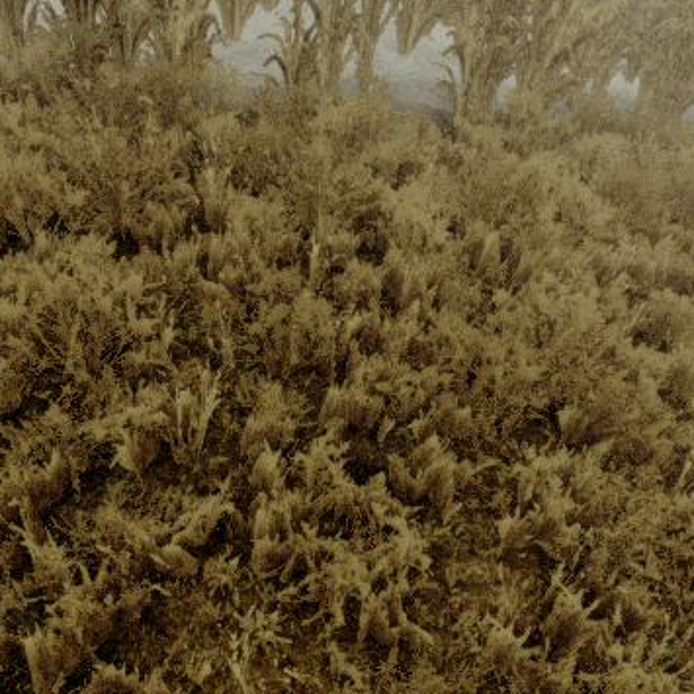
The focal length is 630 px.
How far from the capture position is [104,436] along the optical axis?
3122mm

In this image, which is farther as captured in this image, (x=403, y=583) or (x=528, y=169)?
(x=528, y=169)

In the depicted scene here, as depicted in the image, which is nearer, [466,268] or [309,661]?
[309,661]

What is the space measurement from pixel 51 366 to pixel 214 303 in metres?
0.96

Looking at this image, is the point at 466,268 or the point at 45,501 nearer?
the point at 45,501

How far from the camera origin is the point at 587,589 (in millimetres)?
2857

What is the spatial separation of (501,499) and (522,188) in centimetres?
271

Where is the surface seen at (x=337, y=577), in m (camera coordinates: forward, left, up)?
(2.58, 0.02, -0.93)

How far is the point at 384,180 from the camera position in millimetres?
5112

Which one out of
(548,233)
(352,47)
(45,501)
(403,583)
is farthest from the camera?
(352,47)

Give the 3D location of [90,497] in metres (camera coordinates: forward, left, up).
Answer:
(3.13, 1.17, -0.70)

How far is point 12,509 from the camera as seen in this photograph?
9.41ft

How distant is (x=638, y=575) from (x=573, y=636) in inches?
16.9

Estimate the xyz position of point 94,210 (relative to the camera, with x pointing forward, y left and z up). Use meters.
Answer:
(4.48, 1.68, 0.94)

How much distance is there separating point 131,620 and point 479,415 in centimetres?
200

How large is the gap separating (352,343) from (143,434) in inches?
47.4

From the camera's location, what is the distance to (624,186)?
17.6 feet

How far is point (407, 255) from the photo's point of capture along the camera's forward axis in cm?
433

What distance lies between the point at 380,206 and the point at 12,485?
3171mm

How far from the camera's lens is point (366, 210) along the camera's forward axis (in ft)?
16.4

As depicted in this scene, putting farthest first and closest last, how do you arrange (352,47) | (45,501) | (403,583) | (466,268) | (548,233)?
(352,47) → (548,233) → (466,268) → (45,501) → (403,583)

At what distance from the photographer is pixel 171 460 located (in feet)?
10.9

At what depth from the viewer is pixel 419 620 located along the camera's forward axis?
290cm
